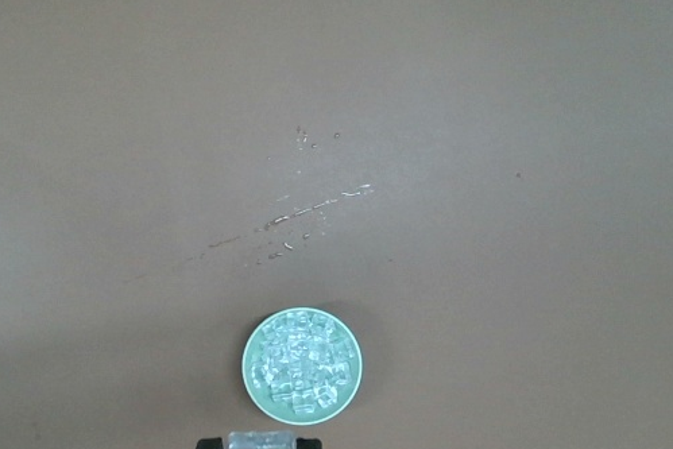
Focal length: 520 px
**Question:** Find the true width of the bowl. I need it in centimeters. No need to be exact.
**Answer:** about 14 cm

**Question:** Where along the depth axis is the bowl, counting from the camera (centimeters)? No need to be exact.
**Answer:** about 59 cm

